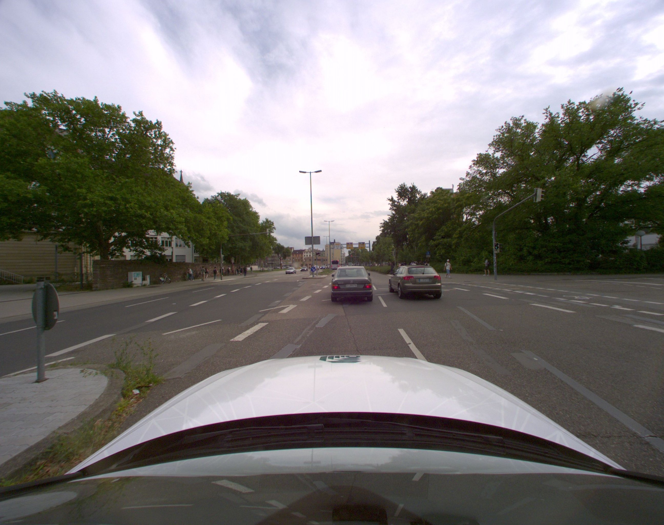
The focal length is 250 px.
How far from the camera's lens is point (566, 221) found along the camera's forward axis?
79.2 ft

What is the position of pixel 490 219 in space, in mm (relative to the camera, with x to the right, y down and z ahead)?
(19689, -5203, 31866)

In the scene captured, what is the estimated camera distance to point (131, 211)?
18594mm

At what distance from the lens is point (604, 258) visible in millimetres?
22349

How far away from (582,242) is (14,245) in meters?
58.0

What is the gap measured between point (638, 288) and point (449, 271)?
41.0ft

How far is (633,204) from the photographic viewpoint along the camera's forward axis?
72.0 feet

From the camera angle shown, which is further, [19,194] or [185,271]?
[185,271]

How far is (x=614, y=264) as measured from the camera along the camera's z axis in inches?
874

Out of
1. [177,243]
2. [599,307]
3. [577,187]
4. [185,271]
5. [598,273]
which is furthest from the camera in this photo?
[177,243]

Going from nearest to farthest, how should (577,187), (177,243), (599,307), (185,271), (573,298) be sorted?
(599,307), (573,298), (577,187), (185,271), (177,243)

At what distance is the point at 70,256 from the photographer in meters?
30.3

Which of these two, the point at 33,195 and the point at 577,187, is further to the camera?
the point at 577,187

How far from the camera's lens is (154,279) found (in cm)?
2525

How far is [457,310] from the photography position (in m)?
7.96

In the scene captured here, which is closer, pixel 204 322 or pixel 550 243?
pixel 204 322

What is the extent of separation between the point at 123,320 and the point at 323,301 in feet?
21.7

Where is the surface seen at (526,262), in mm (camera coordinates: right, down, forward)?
(20946, 185, 27430)

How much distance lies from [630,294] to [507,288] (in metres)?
4.47

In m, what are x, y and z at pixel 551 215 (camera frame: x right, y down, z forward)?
(22.32, -4.62, 25.78)

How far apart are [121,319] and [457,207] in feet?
118

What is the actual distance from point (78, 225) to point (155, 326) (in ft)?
79.2

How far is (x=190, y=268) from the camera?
3106 cm
